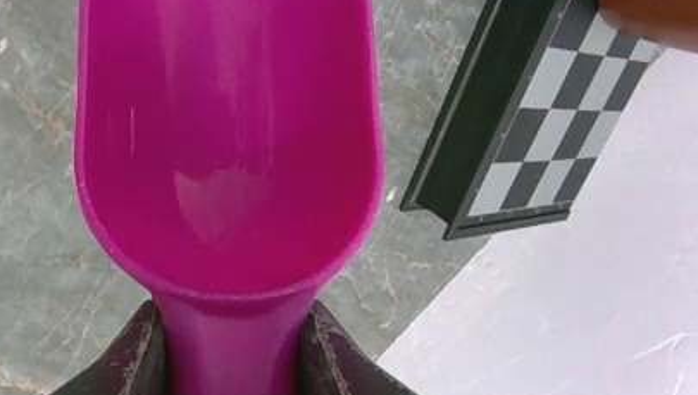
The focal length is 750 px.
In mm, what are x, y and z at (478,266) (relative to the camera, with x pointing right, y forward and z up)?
(100, 610, -55)

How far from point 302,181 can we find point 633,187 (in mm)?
528

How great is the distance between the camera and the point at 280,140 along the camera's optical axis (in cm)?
14.7

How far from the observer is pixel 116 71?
0.14 meters

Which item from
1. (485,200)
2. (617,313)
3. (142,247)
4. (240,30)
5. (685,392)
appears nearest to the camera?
(142,247)

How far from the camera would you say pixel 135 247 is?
0.13m

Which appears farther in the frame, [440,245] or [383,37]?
[440,245]

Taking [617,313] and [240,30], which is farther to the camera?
[617,313]

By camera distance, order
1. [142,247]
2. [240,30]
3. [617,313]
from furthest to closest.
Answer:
[617,313] > [240,30] > [142,247]

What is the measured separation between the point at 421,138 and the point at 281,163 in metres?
0.31

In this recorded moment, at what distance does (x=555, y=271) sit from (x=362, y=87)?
48.2cm

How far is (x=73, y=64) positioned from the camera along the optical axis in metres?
0.26

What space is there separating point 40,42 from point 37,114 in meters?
0.03

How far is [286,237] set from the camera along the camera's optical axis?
0.449ft

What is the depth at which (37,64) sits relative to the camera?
25.4 centimetres

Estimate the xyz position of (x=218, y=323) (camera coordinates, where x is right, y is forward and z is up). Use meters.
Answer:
(-0.022, 0.122, -0.021)

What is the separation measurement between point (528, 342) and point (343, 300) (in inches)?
6.60

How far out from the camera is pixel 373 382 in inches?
3.93

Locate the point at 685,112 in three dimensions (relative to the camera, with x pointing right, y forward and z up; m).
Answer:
(0.266, 0.643, 0.067)

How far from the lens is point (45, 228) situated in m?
0.29

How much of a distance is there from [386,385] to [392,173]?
35.1 cm

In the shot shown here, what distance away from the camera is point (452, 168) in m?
0.46

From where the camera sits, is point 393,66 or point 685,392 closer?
point 393,66
